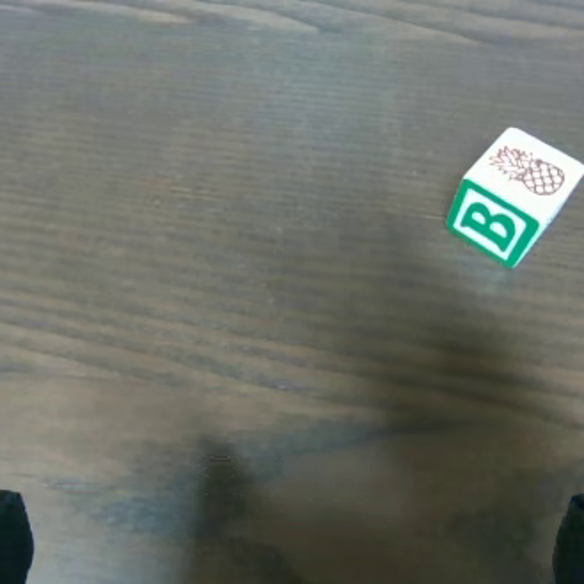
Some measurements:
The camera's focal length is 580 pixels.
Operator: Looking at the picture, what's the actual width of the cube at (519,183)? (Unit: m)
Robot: About 0.031 m
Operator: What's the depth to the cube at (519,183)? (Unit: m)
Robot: About 0.188 m
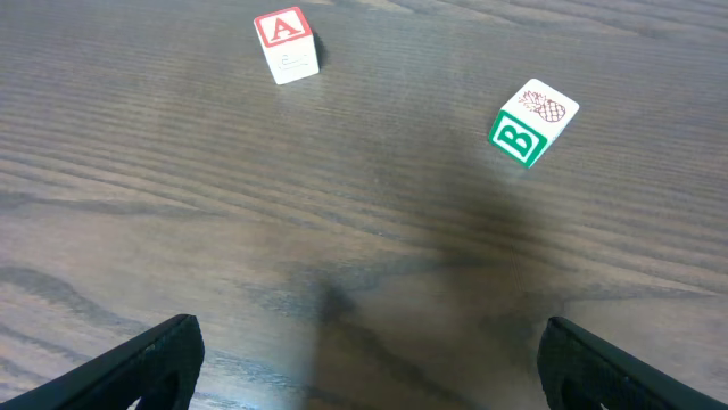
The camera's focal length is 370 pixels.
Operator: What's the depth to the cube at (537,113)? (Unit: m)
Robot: About 0.192 m
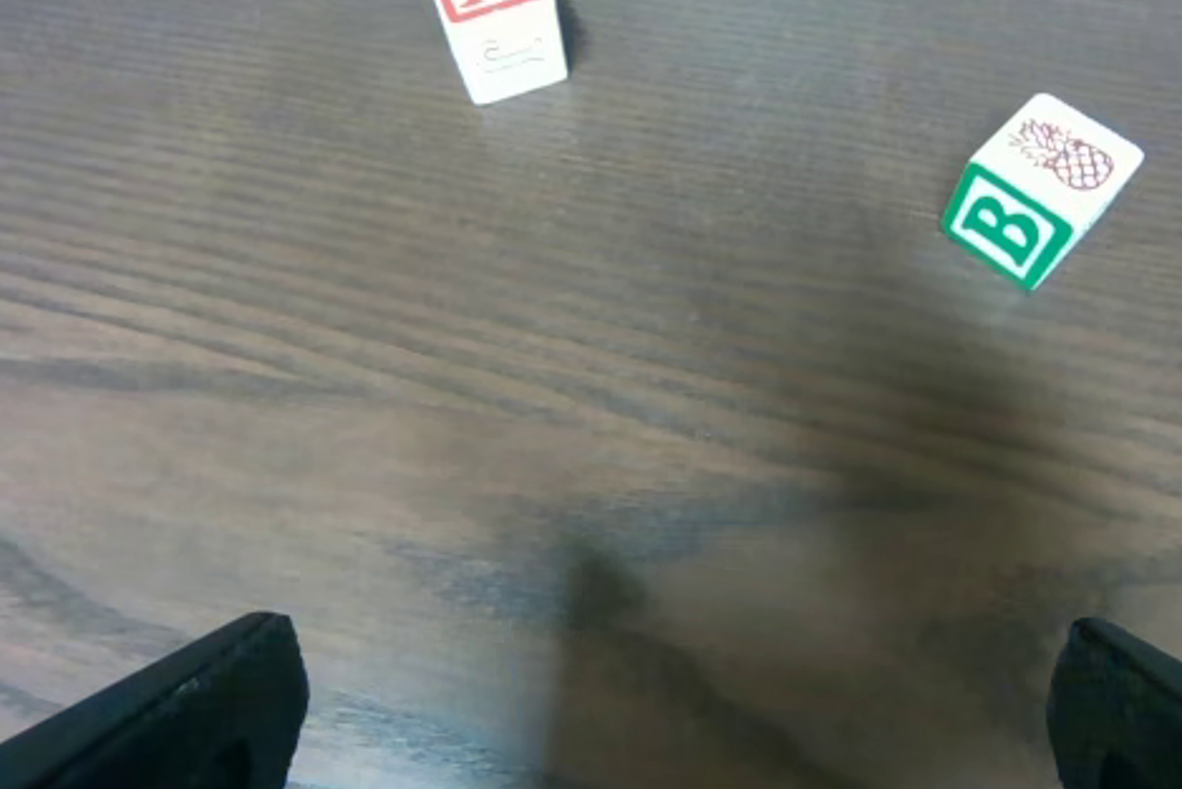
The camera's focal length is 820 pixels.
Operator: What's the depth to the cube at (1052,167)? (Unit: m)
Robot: About 0.192 m
